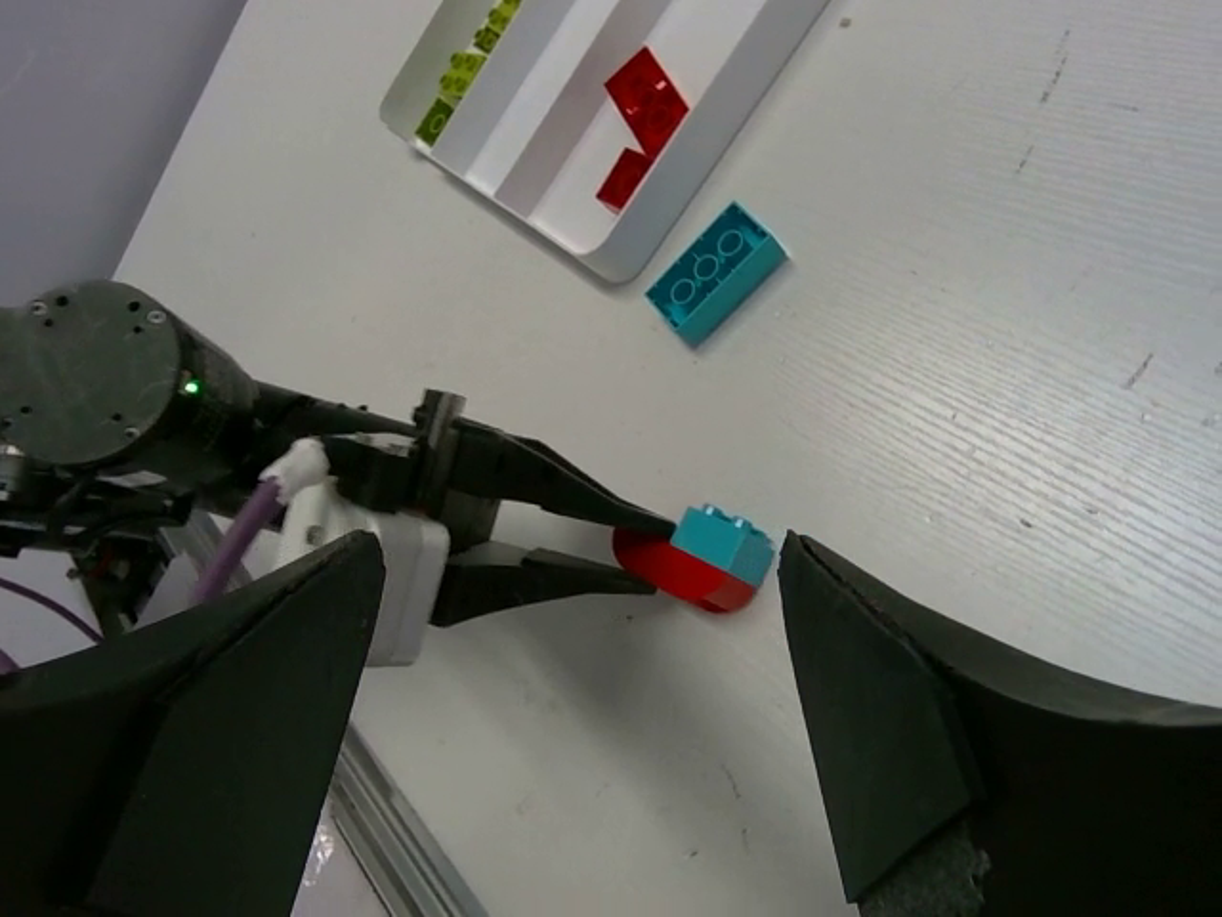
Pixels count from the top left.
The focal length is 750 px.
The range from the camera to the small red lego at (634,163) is 40.1 cm.
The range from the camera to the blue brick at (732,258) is 36.1 cm.
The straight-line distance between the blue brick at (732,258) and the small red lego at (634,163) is 8.8 cm.
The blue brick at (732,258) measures 3.8 cm across.
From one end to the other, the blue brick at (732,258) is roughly 6.4 cm.
